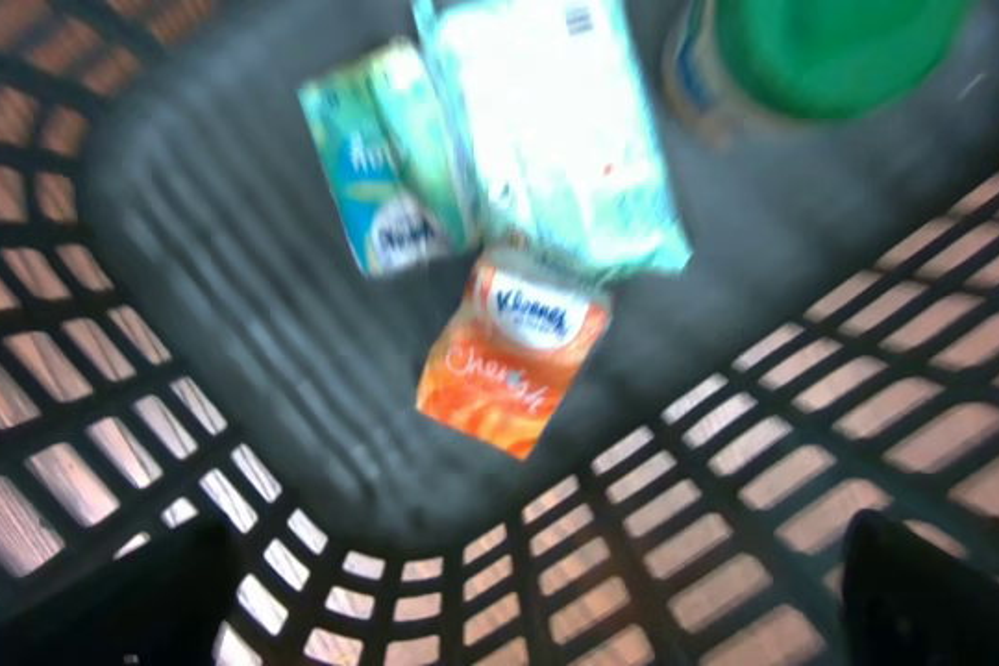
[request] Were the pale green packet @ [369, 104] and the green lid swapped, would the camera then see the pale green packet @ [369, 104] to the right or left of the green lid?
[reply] Right.
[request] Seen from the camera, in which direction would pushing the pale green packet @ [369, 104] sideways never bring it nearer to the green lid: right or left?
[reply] Left.
